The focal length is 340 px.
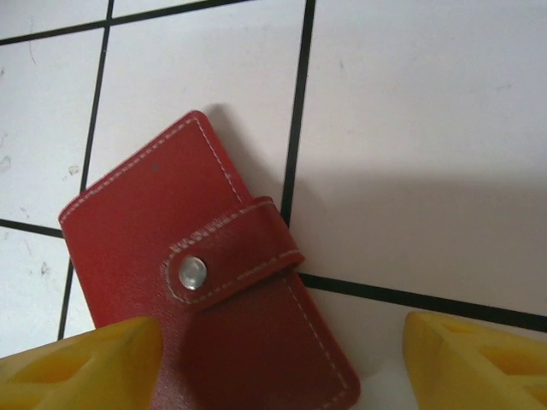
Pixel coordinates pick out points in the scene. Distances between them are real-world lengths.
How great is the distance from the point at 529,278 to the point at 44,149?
201 millimetres

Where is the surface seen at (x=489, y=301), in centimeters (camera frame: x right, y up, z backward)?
(5.6, -2.4, -8.6)

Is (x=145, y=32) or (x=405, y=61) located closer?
(x=405, y=61)

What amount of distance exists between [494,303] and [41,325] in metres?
0.181

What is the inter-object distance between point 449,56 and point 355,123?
0.102 feet

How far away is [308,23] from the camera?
0.114 m

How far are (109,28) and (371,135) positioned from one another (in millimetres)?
133

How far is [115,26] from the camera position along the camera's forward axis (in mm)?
154

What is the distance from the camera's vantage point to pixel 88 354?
71mm

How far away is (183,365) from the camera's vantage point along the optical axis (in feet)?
0.346

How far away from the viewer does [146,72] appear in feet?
0.469

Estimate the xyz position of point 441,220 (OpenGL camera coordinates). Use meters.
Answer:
(0.046, -0.003, -0.092)

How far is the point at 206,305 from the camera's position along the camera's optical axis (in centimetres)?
9.9

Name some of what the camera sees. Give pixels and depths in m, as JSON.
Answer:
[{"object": "card holder", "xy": [162, 222], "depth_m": 0.112}]

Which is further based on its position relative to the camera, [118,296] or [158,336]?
[118,296]

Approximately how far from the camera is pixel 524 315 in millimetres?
83

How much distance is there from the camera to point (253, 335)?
0.098 m

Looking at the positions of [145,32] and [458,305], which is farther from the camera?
[145,32]
